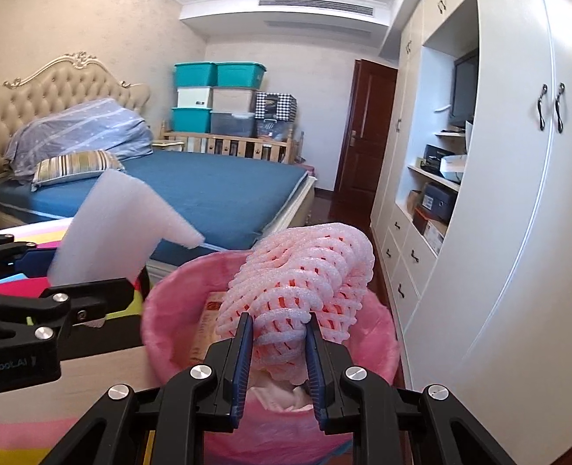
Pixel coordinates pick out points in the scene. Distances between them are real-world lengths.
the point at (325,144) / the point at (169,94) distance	231.8 cm
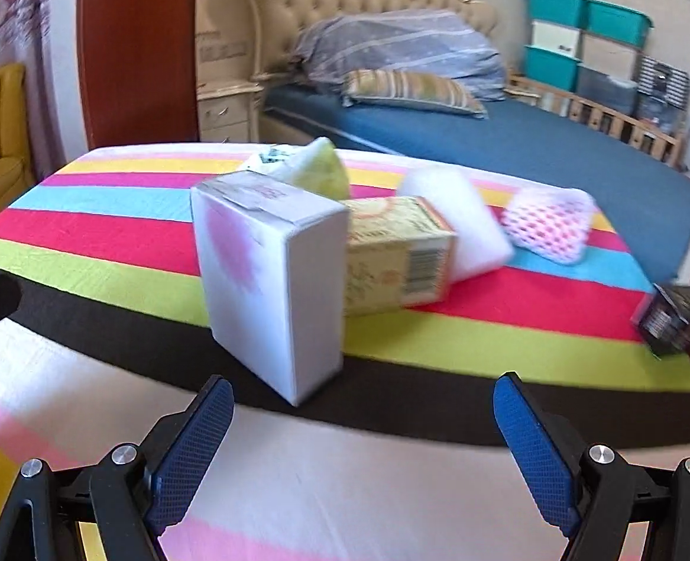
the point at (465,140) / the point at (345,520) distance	106.0 cm
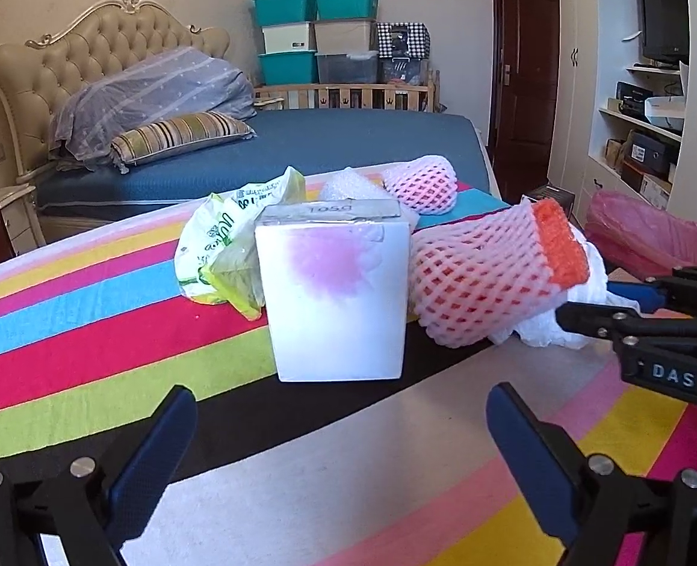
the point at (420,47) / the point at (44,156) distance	289.7 cm
